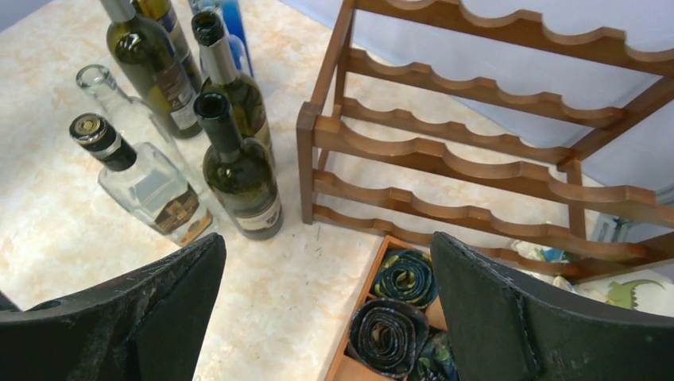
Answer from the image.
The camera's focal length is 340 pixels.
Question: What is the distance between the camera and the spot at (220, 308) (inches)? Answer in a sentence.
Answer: From the viewpoint of this photo, the spot at (220, 308) is 19.2 inches away.

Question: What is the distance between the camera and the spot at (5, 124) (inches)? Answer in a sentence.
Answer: From the viewpoint of this photo, the spot at (5, 124) is 22.7 inches away.

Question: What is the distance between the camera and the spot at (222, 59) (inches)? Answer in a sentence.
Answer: From the viewpoint of this photo, the spot at (222, 59) is 13.3 inches away.

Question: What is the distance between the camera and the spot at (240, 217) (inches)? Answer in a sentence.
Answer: From the viewpoint of this photo, the spot at (240, 217) is 16.5 inches away.

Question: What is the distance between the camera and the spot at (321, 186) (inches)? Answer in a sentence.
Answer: From the viewpoint of this photo, the spot at (321, 186) is 16.5 inches away.

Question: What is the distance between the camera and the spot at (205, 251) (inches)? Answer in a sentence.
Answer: From the viewpoint of this photo, the spot at (205, 251) is 4.9 inches away.

